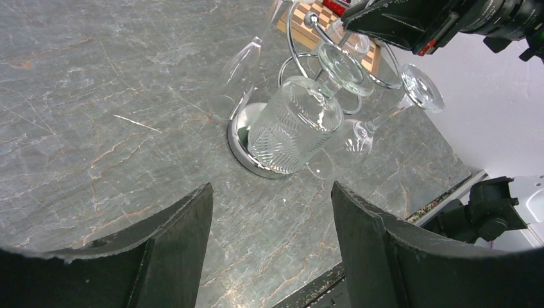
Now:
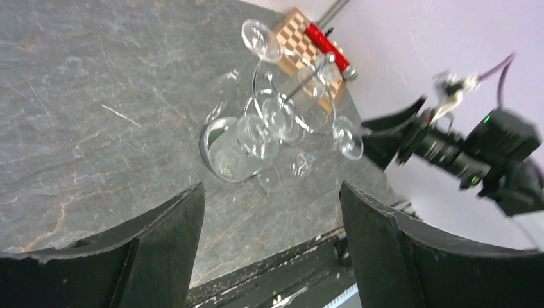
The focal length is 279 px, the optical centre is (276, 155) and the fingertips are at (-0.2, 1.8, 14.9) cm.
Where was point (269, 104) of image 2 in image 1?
[326, 50]
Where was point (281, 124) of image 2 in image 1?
[348, 74]
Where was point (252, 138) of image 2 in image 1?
[303, 105]
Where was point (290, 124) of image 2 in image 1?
[358, 73]
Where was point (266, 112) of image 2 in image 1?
[327, 59]
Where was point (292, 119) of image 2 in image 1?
[357, 66]
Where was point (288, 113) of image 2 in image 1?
[352, 60]
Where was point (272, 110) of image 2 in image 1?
[332, 57]
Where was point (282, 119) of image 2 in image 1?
[346, 68]
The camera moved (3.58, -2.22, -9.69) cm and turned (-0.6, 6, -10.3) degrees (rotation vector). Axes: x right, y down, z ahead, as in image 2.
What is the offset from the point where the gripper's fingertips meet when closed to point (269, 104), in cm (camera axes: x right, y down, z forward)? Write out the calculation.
In image 1: (326, 50)
Lens distortion: small
Corrected for the turn = (326, 50) rotated by (0.6, -6, 10.3) degrees = (314, 56)
Shift in y = 56 − 104 = -48 px
Pixels from centre = 56 − 155 = -99 px
Depth = (focal length × move down − pixels from centre × move ahead) / shift = (279 × (-2.22) − (-99) × (-9.69)) / (-48) = (-619.38 − 959.31) / (-48) = -1578.69 / (-48) = 32.9 cm
Right of the camera = (x − centre x) × depth / focal length = (269 − 276) × 32.9 / 279 = -0.8 cm
Down from the camera = (y − centre y) × depth / focal length = (104 − 155) × 32.9 / 279 = -6.0 cm
Offset = (right, down, depth) − fingertips = (-0.8, -6.0, 32.9) − (-0.2, 1.8, 14.9) = (-0.6, -7.8, 18.0) cm
Between the fingers? no
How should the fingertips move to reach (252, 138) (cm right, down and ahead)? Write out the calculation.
In image 1: (303, 105)
Lens distortion: small
Corrected for the turn = (303, 105) rotated by (0.6, -6, 10.3) degrees = (283, 105)
Shift in y = 105 − 138 = -33 px
Pixels from centre = 105 − 155 = -50 px
Depth = (focal length × move down − pixels from centre × move ahead) / shift = (279 × (-2.22) − (-50) × (-9.69)) / (-33) = (-619.38 − 484.5) / (-33) = -1103.88 / (-33) = 33.5 cm
Right of the camera = (x − centre x) × depth / focal length = (252 − 276) × 33.5 / 279 = -2.9 cm
Down from the camera = (y − centre y) × depth / focal length = (138 − 155) × 33.5 / 279 = -2.0 cm
Offset = (right, down, depth) − fingertips = (-2.9, -2.0, 33.5) − (-0.2, 1.8, 14.9) = (-2.7, -3.8, 18.6) cm
Between the fingers? no
